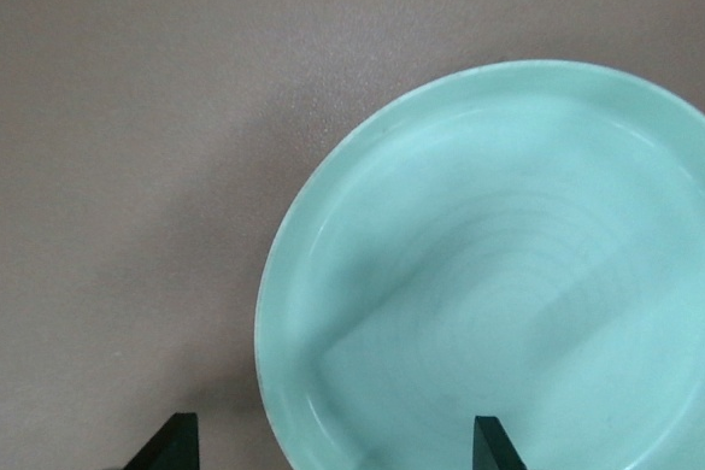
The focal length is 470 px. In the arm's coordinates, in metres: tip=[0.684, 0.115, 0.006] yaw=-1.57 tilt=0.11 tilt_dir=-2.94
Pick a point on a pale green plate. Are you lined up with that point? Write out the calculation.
Pale green plate: pixel (516, 250)
Spot straight below the gripper: (338, 411)
Gap right in the image ≈ 0.065 m
Gap up in the image ≈ 0.060 m
Image right, in the arm's axes = (cos(yaw), sin(yaw)) = (cos(-1.57), sin(-1.57)) = (0.001, -1.000)
Image up, in the arm's axes = (-sin(yaw), cos(yaw)) = (1.000, 0.001)
Move = gap right × image right + gap up × image up = 0.065 × (0.001, -1.000) + 0.060 × (1.000, 0.001) = (0.060, -0.065) m
New position = tip + move = (0.684, 0.115) + (0.060, -0.065) = (0.744, 0.050) m
Length of the move = √(0.060² + (-0.065)²) = 0.088 m
Lined up (within 0.02 m)? 0.088 ≥ 0.02, so no
